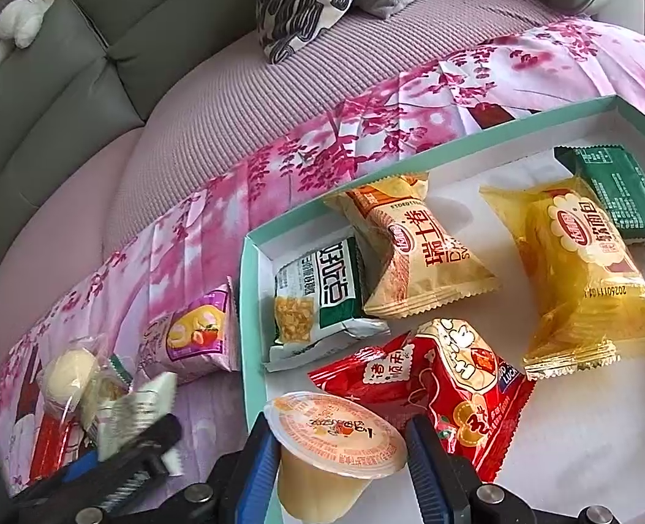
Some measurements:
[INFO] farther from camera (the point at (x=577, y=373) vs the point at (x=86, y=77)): The point at (x=86, y=77).
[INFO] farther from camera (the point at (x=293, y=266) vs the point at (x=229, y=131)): The point at (x=229, y=131).
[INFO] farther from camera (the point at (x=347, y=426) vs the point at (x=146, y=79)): The point at (x=146, y=79).
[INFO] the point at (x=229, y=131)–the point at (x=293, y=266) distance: 29.0 cm.
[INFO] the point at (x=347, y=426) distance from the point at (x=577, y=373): 11.5 cm.
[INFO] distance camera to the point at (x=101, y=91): 79.2 cm.
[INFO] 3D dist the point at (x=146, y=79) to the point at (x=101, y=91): 13.4 cm.
